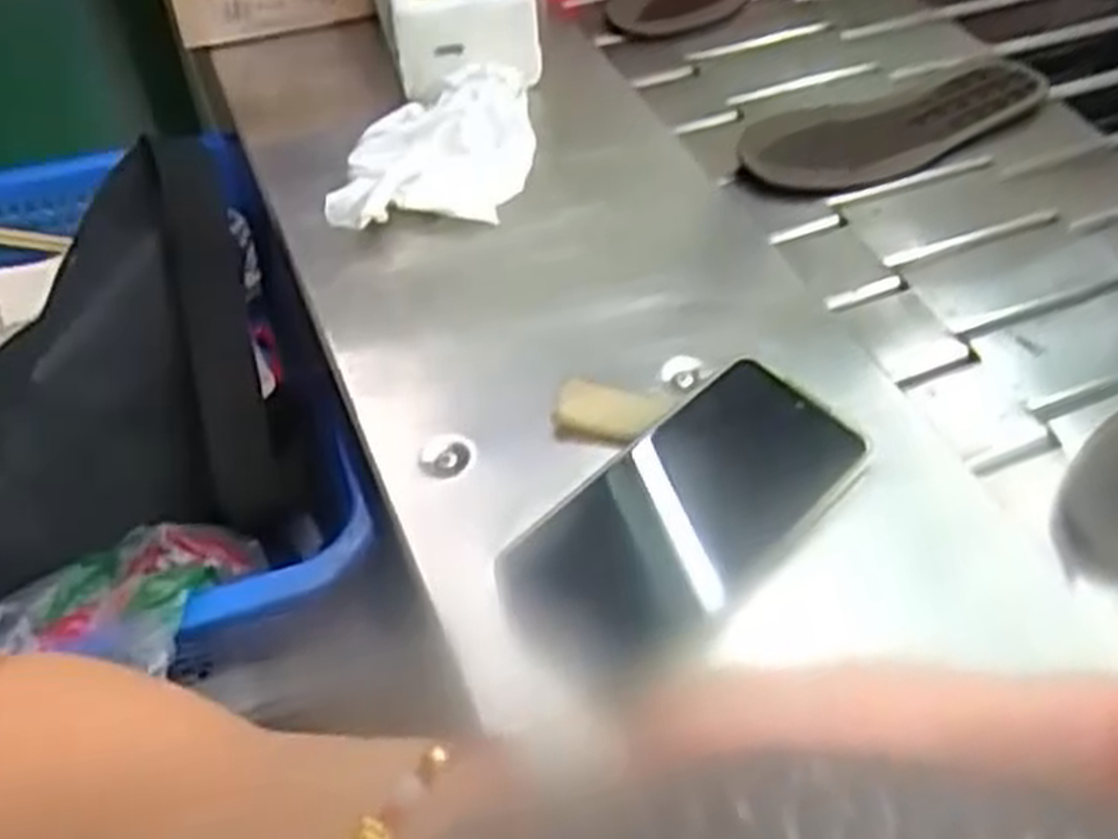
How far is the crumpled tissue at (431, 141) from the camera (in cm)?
64.9
